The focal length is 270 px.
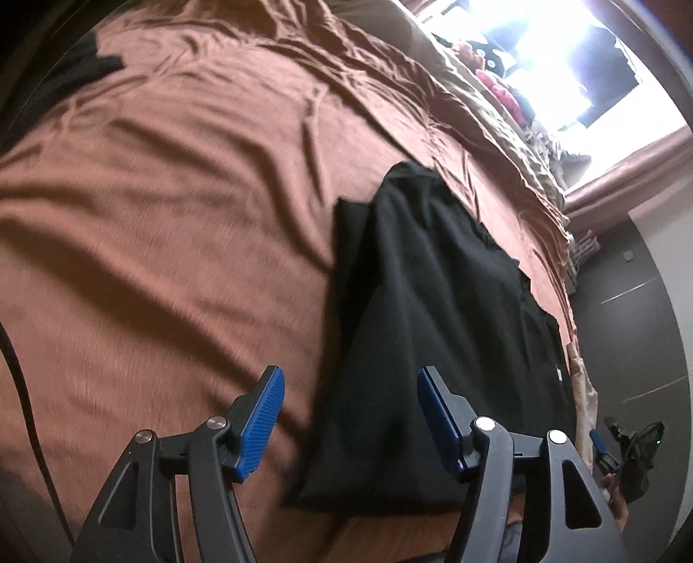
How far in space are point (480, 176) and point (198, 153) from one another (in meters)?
0.664

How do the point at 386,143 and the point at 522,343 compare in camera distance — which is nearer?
the point at 522,343

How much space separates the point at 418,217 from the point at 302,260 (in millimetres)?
124

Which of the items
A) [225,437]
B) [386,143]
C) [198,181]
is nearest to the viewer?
[225,437]

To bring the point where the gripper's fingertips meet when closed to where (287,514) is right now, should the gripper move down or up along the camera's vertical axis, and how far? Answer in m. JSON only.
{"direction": "down", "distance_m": 0.077}

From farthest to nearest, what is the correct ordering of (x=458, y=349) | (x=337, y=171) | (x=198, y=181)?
(x=337, y=171)
(x=458, y=349)
(x=198, y=181)

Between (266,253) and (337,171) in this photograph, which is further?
(337,171)

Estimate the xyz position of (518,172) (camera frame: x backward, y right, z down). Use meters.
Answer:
(-0.656, 0.554, -0.415)

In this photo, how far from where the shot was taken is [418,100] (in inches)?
20.81

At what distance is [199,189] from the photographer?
143 mm

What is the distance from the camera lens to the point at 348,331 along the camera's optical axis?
170mm

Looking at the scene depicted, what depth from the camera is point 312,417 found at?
13.6 cm

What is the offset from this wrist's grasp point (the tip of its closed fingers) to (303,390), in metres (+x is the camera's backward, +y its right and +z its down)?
(-0.009, -0.023, 0.015)

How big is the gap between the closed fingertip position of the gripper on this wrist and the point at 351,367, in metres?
0.016

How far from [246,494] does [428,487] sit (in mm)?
98

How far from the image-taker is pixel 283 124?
0.220 m

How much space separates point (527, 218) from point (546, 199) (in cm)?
30.2

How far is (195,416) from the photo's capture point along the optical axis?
0.330 feet

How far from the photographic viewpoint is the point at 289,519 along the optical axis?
4.04 inches

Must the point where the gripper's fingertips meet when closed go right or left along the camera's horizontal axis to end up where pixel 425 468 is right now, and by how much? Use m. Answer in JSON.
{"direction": "right", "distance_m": 0.044}

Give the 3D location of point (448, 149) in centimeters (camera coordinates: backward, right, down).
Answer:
(-51.4, 23.7, -35.2)

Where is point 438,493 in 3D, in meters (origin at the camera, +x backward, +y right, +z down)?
(-0.119, 0.054, 0.114)

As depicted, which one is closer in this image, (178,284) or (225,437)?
(225,437)

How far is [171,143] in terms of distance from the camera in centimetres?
13.8

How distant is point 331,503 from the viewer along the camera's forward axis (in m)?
0.110

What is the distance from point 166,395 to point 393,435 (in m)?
0.117

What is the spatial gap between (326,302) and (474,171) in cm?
60.5
